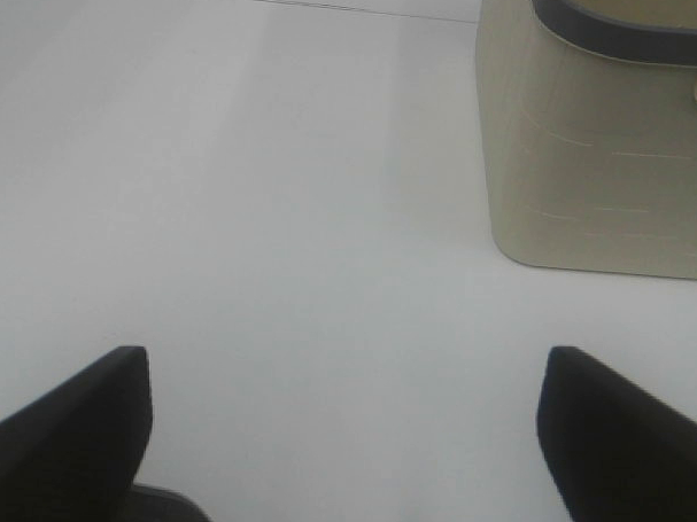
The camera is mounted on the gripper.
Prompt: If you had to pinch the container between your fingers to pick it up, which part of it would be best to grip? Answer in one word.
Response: Rim

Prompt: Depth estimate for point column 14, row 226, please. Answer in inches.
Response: 18.3

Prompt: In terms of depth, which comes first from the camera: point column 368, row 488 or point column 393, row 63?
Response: point column 368, row 488

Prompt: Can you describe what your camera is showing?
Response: A beige container with a dark rim sits at the upper right of a mostly empty, pale, smooth surface, with my dark gripper fingers visible at the lower edges.

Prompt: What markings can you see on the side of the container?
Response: There are faint, pale, thin horizontal lines on its side.

